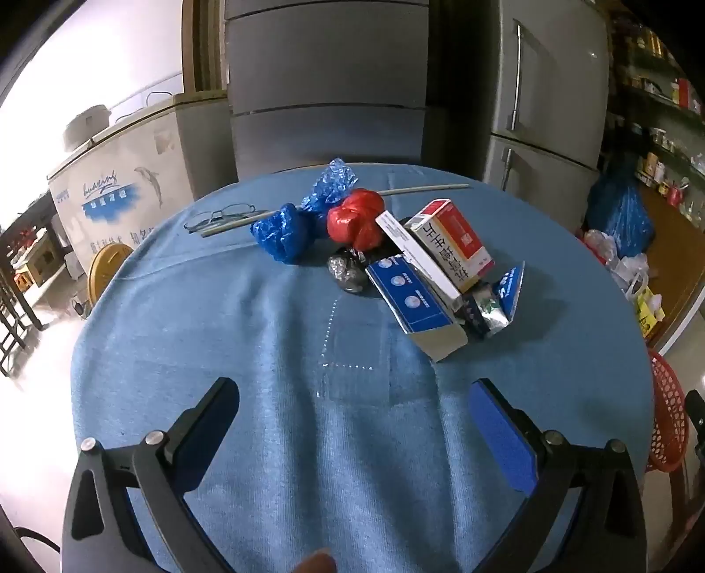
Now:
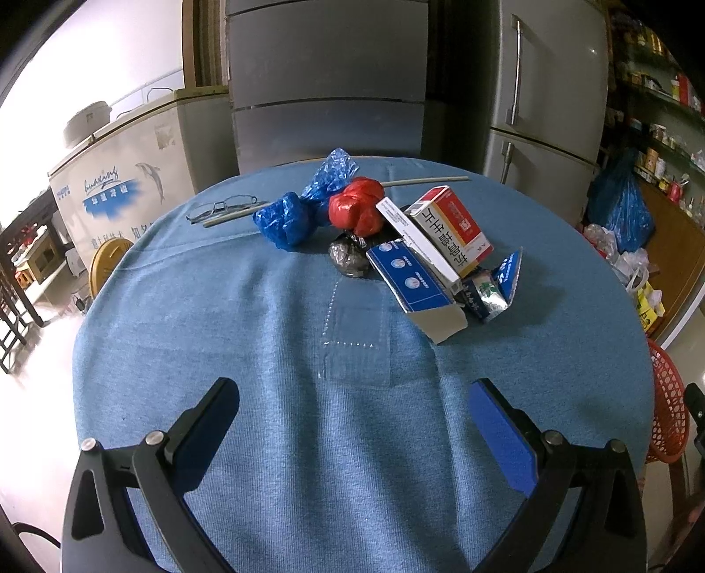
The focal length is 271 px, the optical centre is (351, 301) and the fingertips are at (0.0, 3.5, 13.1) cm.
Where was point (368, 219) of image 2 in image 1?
[368, 233]
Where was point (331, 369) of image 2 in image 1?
[330, 388]
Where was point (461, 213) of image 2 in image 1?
[462, 227]
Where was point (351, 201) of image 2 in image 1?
[350, 215]
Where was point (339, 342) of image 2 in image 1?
[338, 361]
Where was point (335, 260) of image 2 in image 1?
[334, 275]
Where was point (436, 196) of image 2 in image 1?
[437, 210]
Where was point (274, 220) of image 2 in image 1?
[272, 232]
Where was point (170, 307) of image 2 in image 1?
[168, 320]
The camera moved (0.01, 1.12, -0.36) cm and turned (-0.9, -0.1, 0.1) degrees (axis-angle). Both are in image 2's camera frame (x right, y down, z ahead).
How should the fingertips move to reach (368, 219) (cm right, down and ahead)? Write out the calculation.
Match in image 1: (368, 233)
Lens distortion: too large to triangulate
Depth ≈ 24.8 cm
Right of the camera ≈ 1.6 cm
Down from the camera ≈ -7.8 cm
From the fingertips = (right, down, depth) − fingertips = (1.6, -7.8, 24.8) − (0.0, 3.5, 13.1) = (1.6, -11.3, 11.7) cm
Is that point where the fingertips would close? no
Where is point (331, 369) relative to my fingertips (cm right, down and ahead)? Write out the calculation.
Match in image 1: (330, 388)
Lens distortion: too large to triangulate
Depth ≈ 20.4 cm
Right of the camera = (x − centre x) × depth ÷ focal length = (331 − 351) × 20.4 ÷ 271 = -1.5 cm
Down from the camera = (y − centre y) × depth ÷ focal length = (369 − 301) × 20.4 ÷ 271 = 5.1 cm
From the fingertips = (right, down, depth) − fingertips = (-1.5, 5.1, 20.4) − (0.0, 3.5, 13.1) = (-1.5, 1.6, 7.3) cm
Is that point where the fingertips would close? no
